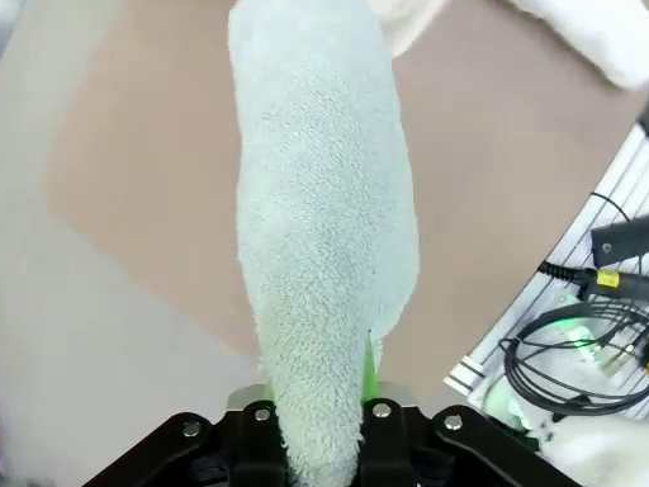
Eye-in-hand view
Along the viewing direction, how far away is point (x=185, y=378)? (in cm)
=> Approx. 159.8cm.
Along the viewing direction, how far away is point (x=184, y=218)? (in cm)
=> Approx. 53.5cm.
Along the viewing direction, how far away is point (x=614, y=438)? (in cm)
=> Approx. 41.0cm.
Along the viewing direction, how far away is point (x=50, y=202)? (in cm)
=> Approx. 55.2cm.
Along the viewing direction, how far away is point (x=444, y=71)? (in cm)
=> Approx. 45.7cm.
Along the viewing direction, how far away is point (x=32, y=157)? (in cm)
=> Approx. 147.4cm.
